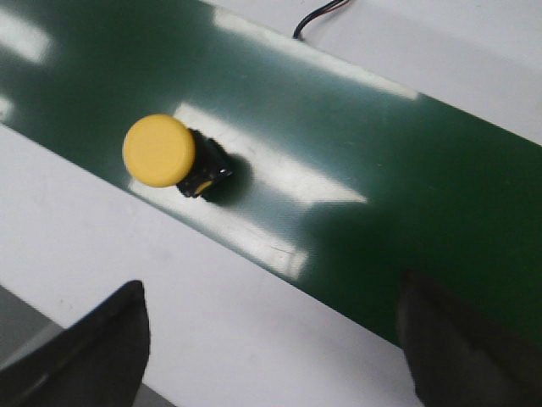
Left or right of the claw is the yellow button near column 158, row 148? left
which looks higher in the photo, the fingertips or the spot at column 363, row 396 the fingertips
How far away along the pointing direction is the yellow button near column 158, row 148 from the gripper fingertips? around 9.3 cm
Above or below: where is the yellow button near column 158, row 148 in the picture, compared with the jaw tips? above
